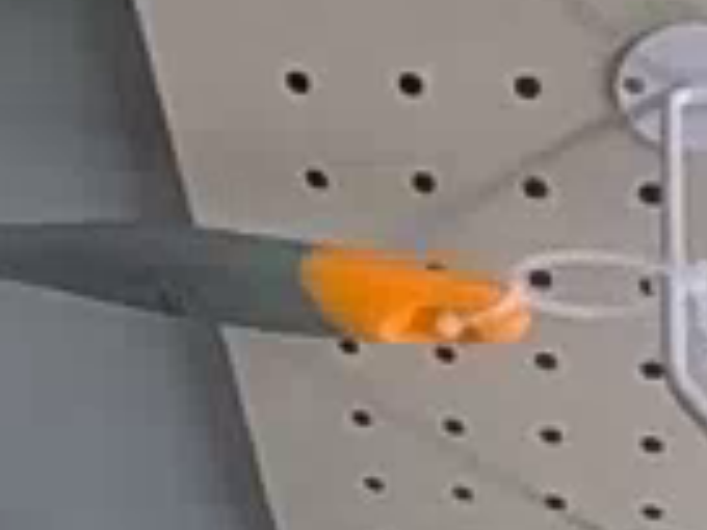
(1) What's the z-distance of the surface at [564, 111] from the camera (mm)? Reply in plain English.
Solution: The z-distance from the camera to the surface at [564, 111] is 262 mm.
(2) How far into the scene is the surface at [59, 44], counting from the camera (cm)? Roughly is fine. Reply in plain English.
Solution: From the viewpoint of this photo, the surface at [59, 44] is 32 cm away.
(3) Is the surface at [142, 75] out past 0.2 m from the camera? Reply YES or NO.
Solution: YES
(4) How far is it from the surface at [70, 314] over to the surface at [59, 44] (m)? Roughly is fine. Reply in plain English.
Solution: As the crow flies, the surface at [70, 314] to the surface at [59, 44] is 0.11 m.
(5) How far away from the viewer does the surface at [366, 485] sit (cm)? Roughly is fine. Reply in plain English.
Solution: The surface at [366, 485] is at a depth of 37 cm.
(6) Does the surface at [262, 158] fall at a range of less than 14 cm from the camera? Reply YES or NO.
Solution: NO
